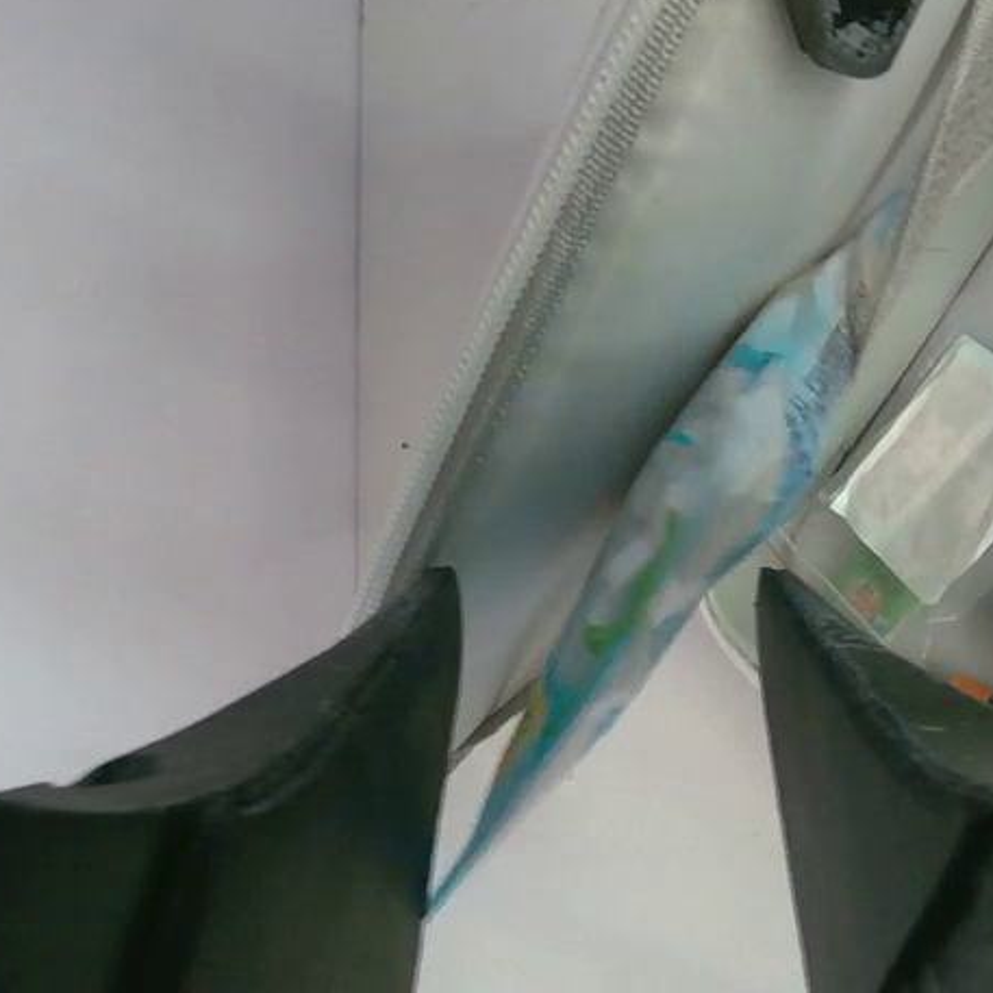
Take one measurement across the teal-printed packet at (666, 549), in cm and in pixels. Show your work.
Actual size ≈ 1.9 cm
Edge pixels: (619, 513), (713, 584)
Size in pixels = √((713 − 619)² + (584 − 513)²) = 118 px
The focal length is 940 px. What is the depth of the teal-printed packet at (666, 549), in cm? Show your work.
Distance from the camera = focal length × actual size ÷ size in pixels = 940 × 1.9 ÷ 118 = 15.1 cm
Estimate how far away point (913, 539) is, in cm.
37.3
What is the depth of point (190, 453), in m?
0.512
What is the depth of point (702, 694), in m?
0.471
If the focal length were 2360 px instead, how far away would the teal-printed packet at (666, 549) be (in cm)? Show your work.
Distance from the camera = focal length × actual size ÷ size in pixels = 2360 × 1.9 ÷ 118 = 38.0 cm
